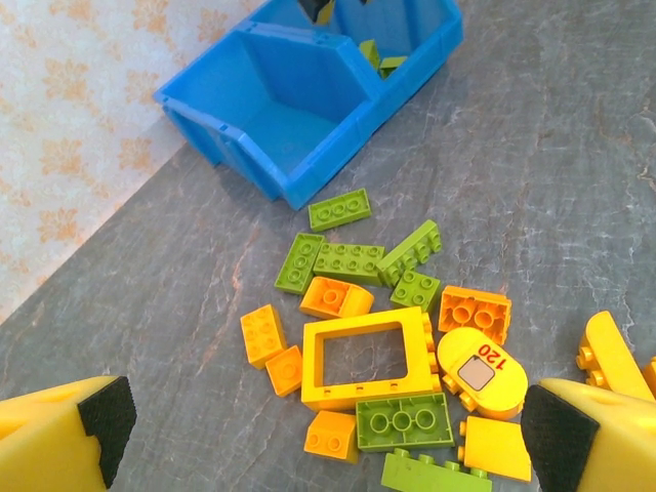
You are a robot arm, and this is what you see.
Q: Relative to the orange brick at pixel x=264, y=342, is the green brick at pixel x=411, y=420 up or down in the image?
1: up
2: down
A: 2
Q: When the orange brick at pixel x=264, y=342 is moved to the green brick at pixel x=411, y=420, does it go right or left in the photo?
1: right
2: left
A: 1
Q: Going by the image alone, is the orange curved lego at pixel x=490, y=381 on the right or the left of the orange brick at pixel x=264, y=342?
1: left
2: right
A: 2
